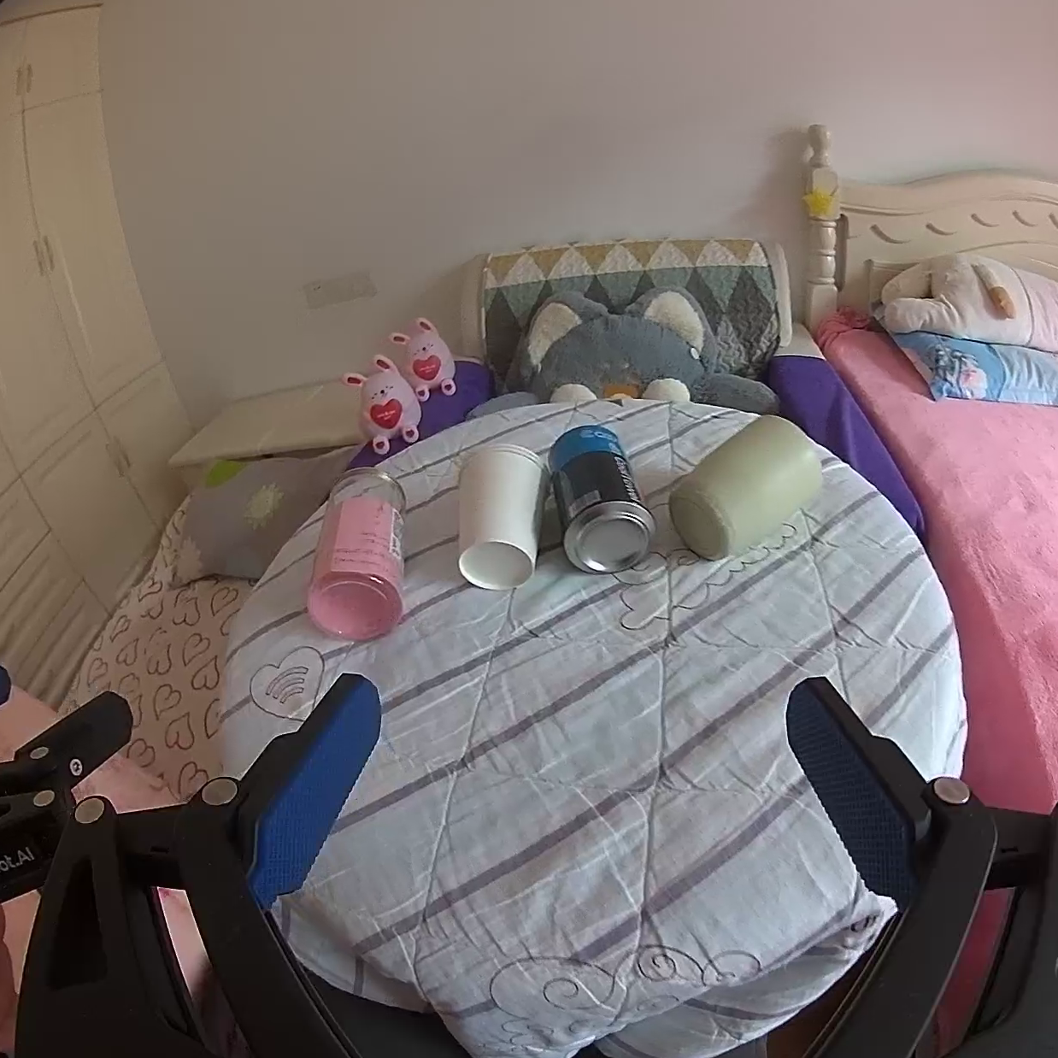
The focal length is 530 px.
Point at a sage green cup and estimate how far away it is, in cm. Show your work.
Location: (743, 486)
Endpoints: (714, 450), (777, 531)
Size in the image = √((777 - 714)² + (531 - 450)²) = 103 px
Real size ≈ 7.3 cm
Distance = focal length · real size / size in the image = 530 · 7.3 / 103 = 37.6 cm
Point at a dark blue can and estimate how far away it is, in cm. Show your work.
Location: (598, 498)
Endpoints: (557, 509), (637, 489)
Size in the image = √((637 - 557)² + (509 - 489)²) = 82 px
Real size ≈ 5.6 cm
Distance = focal length · real size / size in the image = 530 · 5.6 / 82 = 36.2 cm
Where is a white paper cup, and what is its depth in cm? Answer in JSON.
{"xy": [497, 516], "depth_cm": 35.6}
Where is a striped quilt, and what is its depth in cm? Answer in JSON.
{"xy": [590, 720], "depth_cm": 28.3}
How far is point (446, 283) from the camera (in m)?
1.280
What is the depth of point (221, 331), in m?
1.433
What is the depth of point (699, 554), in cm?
37.3
